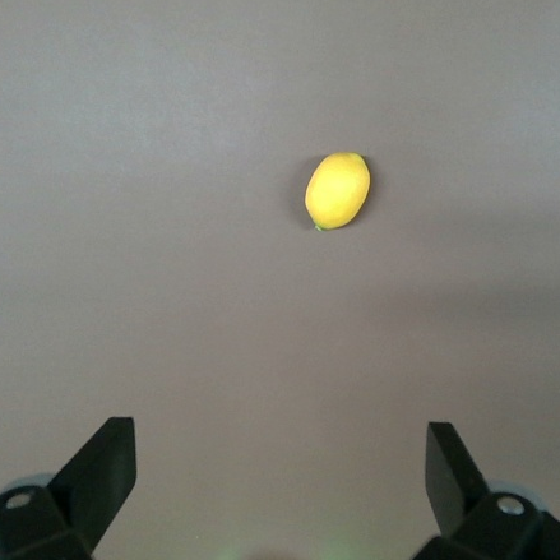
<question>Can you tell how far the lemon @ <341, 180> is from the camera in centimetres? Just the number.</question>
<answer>51.8</answer>
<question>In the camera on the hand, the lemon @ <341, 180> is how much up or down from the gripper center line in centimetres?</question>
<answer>up by 11.3</answer>
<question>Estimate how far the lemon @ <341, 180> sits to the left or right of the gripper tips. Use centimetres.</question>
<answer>right by 4.0</answer>
